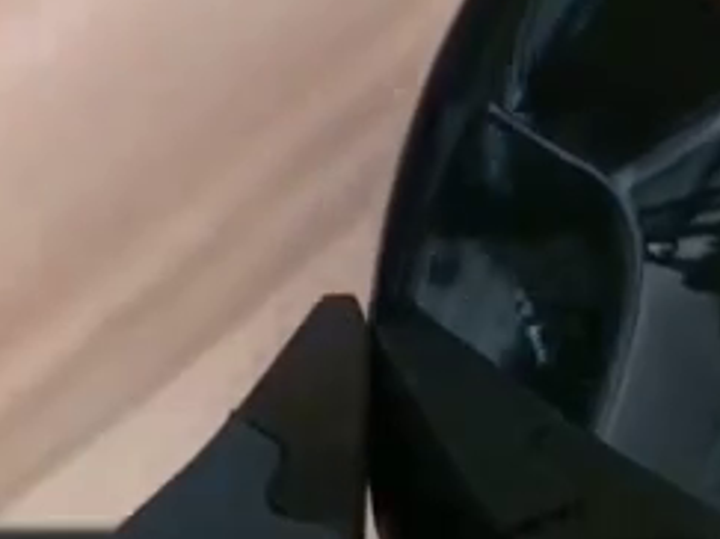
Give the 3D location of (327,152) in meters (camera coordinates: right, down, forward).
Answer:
(-0.007, -0.025, 0.206)

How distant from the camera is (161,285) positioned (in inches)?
8.22

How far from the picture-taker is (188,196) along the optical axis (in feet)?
0.680

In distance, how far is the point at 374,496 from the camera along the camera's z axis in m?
0.093

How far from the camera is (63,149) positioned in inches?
8.13

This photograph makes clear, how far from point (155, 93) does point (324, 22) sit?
4.0cm

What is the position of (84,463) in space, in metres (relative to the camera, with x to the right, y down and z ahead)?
(-0.061, 0.043, 0.212)

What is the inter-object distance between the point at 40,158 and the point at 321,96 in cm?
6.4

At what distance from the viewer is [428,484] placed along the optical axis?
0.252ft

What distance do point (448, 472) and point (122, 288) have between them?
0.150 metres

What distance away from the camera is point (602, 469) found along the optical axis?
0.068 meters

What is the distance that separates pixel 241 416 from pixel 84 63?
0.150m

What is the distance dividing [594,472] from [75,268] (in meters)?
0.162

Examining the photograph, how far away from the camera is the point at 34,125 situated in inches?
8.12

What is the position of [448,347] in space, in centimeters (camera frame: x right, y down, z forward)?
(0.8, 0.7, 9.1)

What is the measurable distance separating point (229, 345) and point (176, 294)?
0.016m

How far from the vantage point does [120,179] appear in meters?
0.207

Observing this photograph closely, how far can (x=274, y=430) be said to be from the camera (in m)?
0.073
